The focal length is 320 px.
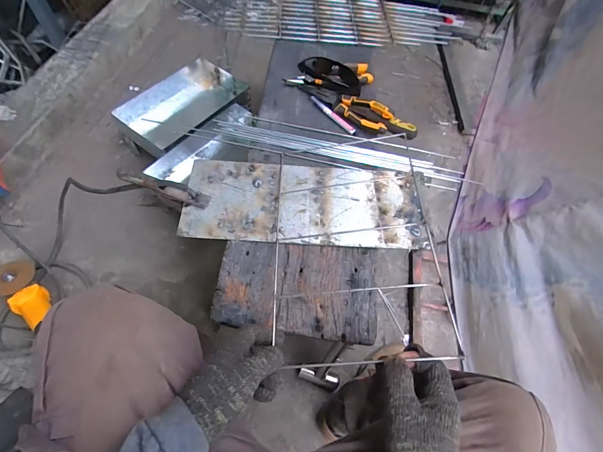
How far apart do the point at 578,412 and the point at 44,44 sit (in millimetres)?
2116

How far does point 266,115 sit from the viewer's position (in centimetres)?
65.7

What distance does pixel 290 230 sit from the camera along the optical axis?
1.770 feet

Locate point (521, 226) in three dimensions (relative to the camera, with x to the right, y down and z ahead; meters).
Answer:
(0.510, 0.001, 0.749)

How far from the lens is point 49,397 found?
1.074 ft

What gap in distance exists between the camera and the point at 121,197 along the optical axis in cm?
96.7

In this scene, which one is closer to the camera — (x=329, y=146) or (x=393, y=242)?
(x=393, y=242)

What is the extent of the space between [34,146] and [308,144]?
3.004ft

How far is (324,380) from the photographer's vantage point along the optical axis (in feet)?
2.532

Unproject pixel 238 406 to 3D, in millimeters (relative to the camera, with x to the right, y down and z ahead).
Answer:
(-64, 183, 327)

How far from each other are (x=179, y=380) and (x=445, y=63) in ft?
5.159

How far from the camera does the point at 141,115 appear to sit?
1.004m

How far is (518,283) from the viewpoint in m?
0.710

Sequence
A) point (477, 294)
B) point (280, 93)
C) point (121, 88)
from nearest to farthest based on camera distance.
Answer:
point (280, 93), point (477, 294), point (121, 88)

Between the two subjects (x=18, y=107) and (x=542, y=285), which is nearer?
(x=542, y=285)

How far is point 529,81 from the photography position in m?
1.129

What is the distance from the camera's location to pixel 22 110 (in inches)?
39.99

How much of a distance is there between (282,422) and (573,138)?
1.047 metres

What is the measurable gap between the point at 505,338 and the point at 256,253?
56.8 cm

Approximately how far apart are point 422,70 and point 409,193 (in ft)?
3.664

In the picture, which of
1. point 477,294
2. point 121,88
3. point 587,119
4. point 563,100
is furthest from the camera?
point 121,88

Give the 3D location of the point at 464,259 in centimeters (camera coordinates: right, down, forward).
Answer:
(42.0, 8.6, 82.9)

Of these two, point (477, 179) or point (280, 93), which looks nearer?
point (280, 93)
